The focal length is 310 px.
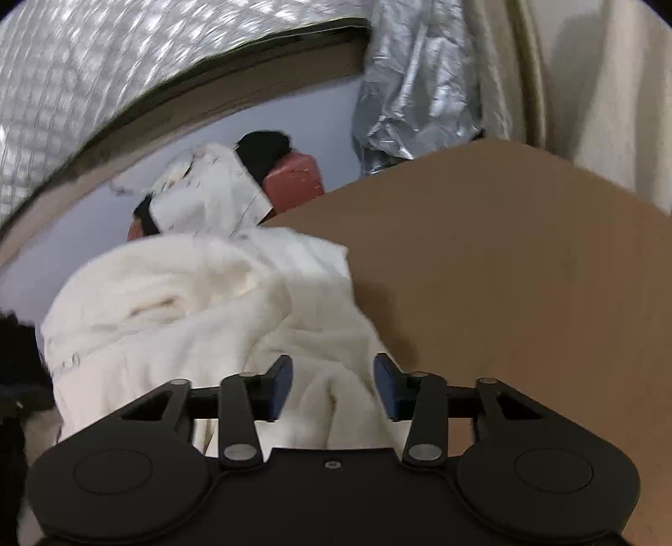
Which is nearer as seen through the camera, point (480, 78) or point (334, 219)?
point (334, 219)

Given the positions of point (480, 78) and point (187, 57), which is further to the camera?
point (480, 78)

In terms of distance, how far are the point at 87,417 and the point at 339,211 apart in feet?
1.351

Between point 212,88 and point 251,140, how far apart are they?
0.272 meters

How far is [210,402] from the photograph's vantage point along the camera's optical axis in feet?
0.285

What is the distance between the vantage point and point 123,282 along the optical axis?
257mm

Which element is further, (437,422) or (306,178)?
(306,178)

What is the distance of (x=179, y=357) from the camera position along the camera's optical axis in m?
0.206

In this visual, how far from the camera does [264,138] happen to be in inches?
23.28

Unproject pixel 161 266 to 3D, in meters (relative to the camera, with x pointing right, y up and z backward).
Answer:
(-0.158, 0.026, -0.263)

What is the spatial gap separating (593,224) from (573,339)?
207mm

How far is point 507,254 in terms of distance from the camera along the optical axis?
307mm

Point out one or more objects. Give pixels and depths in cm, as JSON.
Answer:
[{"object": "counter", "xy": [525, 272], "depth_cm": 28.2}]

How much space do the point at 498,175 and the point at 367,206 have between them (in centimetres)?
23.0

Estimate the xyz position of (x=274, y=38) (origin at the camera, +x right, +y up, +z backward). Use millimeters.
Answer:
(-122, 529, -492)

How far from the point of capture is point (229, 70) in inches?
25.09

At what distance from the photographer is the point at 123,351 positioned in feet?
0.628

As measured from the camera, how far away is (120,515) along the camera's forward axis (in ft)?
0.109
